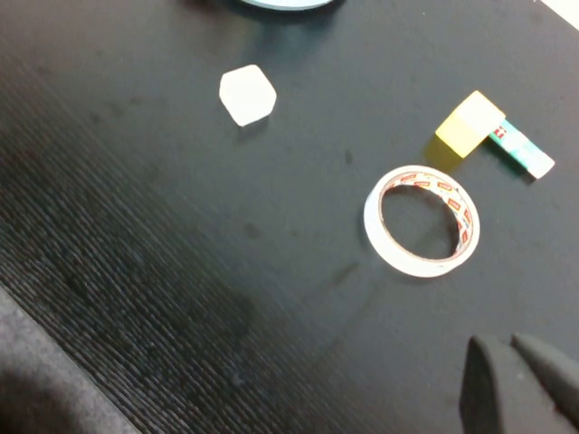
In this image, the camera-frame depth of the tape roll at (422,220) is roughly 19 inches.
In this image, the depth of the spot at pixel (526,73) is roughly 23 inches.
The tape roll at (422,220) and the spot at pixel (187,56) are 10 inches apart.
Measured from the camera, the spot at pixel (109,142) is 17 inches away.
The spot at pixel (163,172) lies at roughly 17 inches from the camera.
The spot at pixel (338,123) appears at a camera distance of 20 inches.
